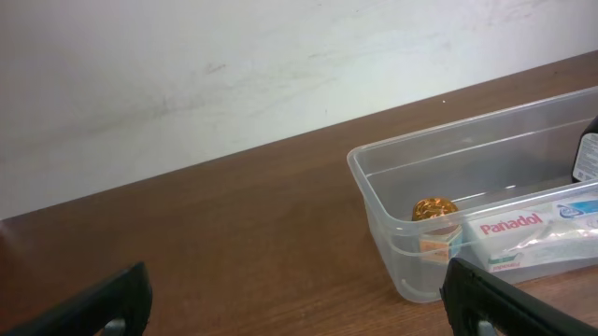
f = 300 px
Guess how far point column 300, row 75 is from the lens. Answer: Roughly 0.580 meters
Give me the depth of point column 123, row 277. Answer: Roughly 0.081 meters
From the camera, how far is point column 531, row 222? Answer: Roughly 0.253 meters
